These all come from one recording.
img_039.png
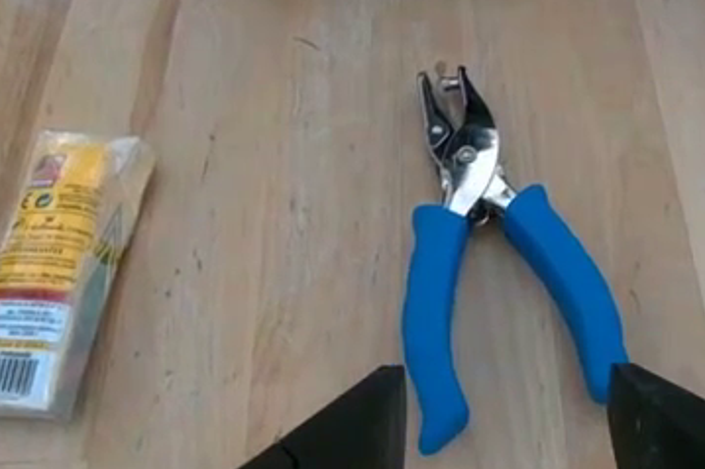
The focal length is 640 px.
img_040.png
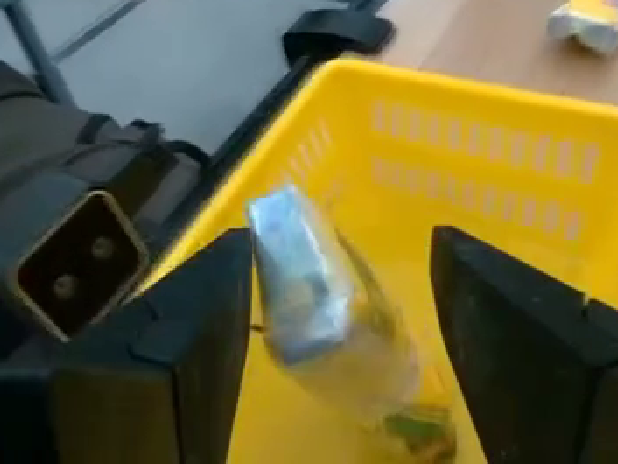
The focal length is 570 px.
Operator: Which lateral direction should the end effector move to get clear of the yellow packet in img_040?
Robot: left
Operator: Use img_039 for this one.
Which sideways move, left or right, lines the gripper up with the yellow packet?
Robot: left
